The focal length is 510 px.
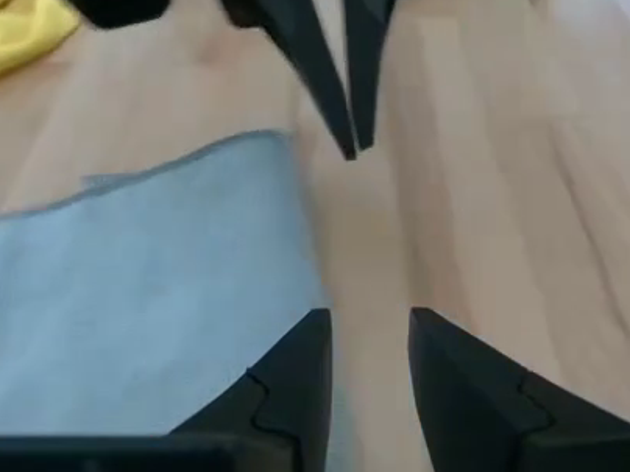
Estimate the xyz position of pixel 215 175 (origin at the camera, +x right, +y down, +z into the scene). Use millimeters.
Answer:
(-46, -29, 240)

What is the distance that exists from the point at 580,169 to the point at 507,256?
0.059 m

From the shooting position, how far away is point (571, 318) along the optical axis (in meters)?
0.172

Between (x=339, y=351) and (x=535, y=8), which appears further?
(x=535, y=8)

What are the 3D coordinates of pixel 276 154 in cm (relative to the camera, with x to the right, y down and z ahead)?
(-1.8, -3.9, 24.3)

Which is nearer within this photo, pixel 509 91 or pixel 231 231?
pixel 231 231

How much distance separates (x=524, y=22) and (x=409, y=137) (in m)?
0.119

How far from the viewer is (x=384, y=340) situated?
17.6 centimetres

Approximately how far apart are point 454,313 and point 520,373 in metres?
0.108

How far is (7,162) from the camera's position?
0.266 meters

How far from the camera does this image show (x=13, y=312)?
203 millimetres

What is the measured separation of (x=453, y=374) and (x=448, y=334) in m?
0.013

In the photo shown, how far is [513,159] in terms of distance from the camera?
222 mm

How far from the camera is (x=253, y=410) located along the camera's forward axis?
0.207 feet

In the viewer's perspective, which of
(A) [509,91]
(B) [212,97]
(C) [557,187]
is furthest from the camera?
(B) [212,97]

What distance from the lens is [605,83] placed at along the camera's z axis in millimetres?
247

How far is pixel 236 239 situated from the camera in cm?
21.4

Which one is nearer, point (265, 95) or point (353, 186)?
point (353, 186)

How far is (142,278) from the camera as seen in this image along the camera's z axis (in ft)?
0.675

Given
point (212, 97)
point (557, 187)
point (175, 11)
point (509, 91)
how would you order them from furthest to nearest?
point (175, 11)
point (212, 97)
point (509, 91)
point (557, 187)

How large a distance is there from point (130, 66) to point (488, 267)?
244mm

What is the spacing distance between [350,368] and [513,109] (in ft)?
0.503

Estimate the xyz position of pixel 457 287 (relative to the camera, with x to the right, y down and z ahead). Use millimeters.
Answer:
(53, 19, 185)
